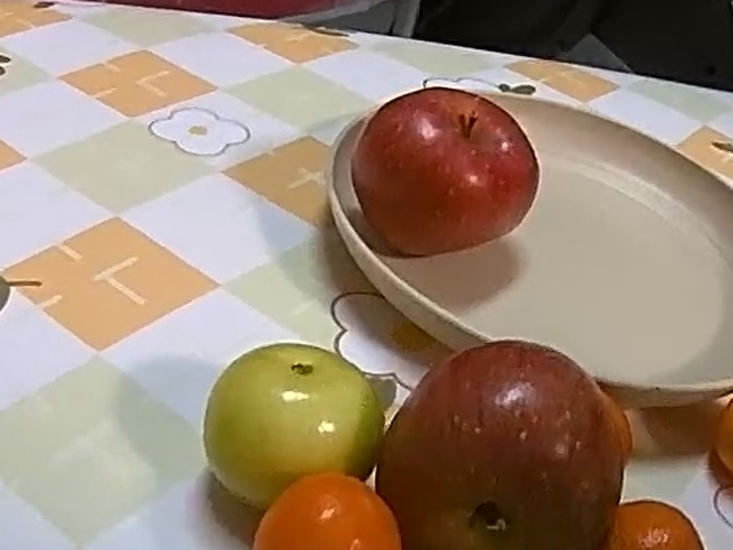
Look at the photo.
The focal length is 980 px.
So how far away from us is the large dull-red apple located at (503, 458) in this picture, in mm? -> about 230mm
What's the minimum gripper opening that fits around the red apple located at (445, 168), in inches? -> about 2.7in
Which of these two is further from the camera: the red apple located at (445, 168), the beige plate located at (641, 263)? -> the beige plate
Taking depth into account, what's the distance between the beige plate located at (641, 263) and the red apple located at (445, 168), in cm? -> about 11.5cm
